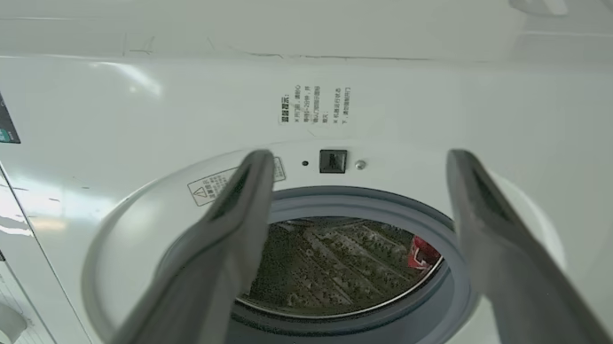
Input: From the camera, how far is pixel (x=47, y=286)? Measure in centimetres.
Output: 43.7
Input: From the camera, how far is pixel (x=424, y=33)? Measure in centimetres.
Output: 31.8
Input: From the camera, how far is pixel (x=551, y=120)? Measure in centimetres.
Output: 30.7
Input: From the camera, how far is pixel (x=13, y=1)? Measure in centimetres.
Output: 34.5
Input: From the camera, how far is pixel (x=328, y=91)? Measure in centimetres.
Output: 29.5
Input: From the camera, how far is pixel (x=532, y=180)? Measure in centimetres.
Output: 34.4
